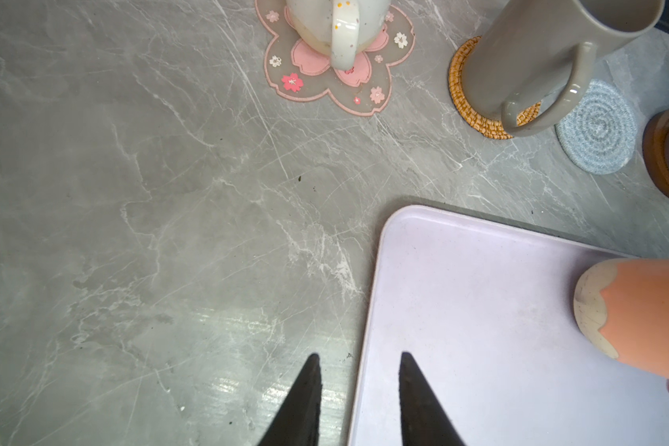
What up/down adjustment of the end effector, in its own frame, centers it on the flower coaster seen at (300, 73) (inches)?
up: 3.5 inches

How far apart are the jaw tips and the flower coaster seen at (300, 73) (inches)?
9.4 inches

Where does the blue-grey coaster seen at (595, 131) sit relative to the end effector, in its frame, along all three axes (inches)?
right: 10.5 inches, up: 1.4 inches, forward: 9.5 inches

